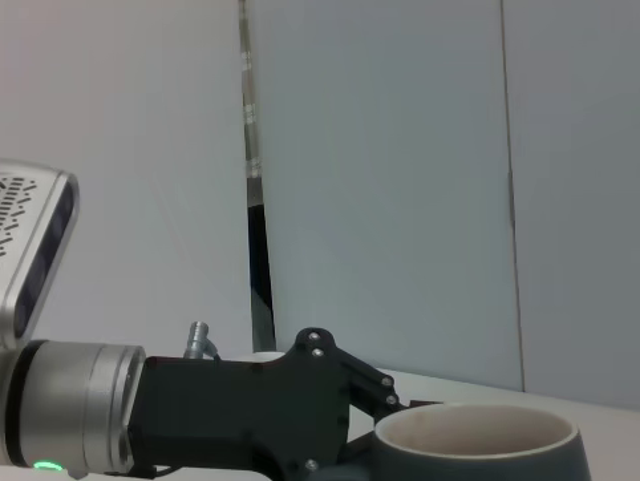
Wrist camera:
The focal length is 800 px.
Could you estimate how far the spot at pixel (498,277) is from the camera?

roughly 74.0 cm

ok so the spot at pixel (543,13) and the spot at pixel (429,32), which one is further away from the camera in this shot

the spot at pixel (429,32)

How far apart are the spot at pixel (181,427) and the spot at pixel (560,222) in real space, point to point?

roughly 43.2 cm

